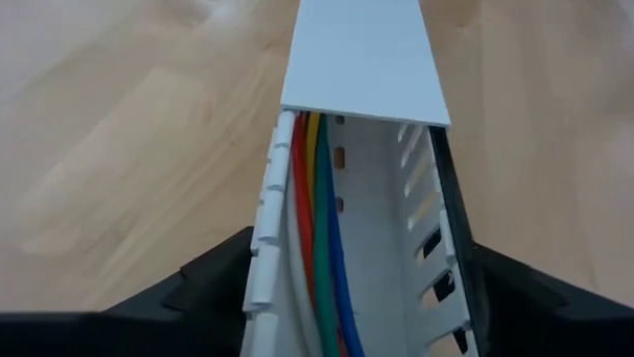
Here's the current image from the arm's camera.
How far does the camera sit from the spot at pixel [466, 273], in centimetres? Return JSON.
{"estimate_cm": 8}
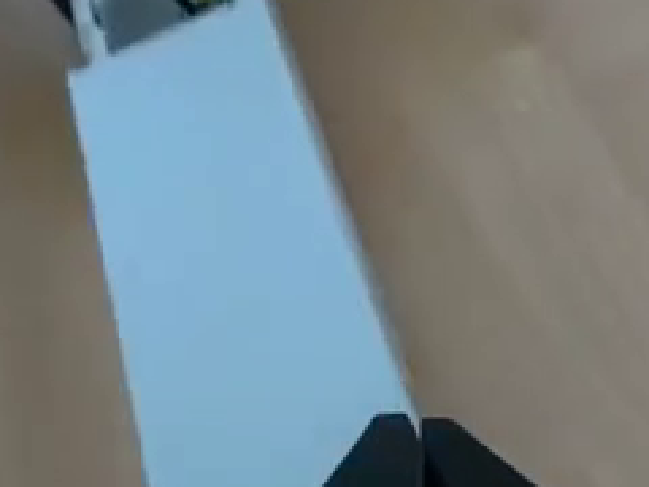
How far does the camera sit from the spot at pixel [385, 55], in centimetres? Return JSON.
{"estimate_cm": 27}
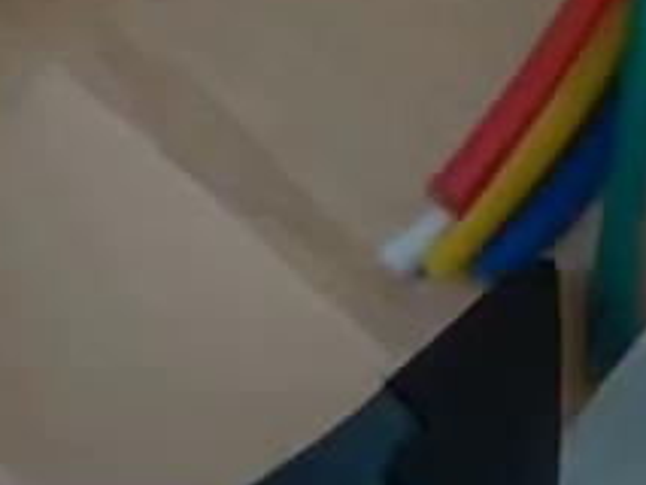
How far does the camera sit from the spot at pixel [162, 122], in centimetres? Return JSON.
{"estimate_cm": 11}
